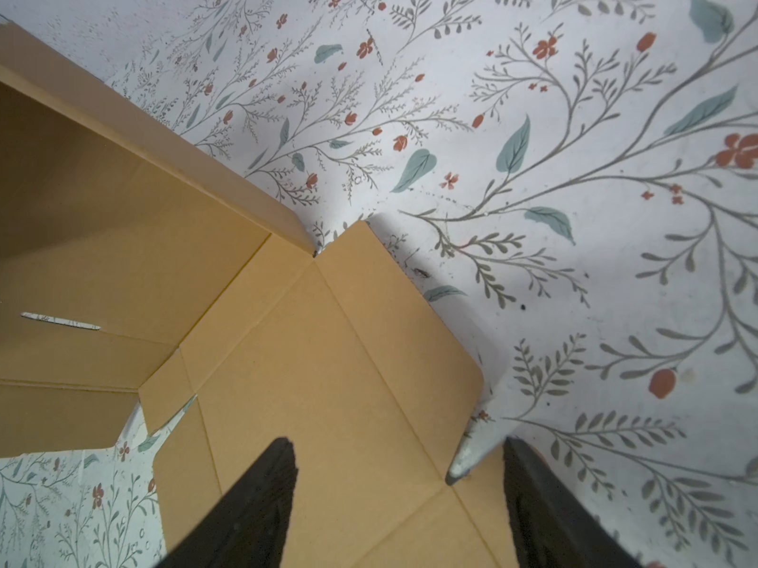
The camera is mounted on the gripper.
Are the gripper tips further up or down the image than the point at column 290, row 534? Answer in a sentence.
The gripper tips are further up in the image.
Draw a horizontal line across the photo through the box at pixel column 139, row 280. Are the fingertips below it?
Yes.
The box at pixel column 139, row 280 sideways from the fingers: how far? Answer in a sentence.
With respect to the gripper tips, the lateral displacement of the box at pixel column 139, row 280 is 17.8 cm to the left.
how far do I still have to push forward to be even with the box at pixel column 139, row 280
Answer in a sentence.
Along where the gripper points, the separation between its tips and the box at pixel column 139, row 280 is 12.7 cm.
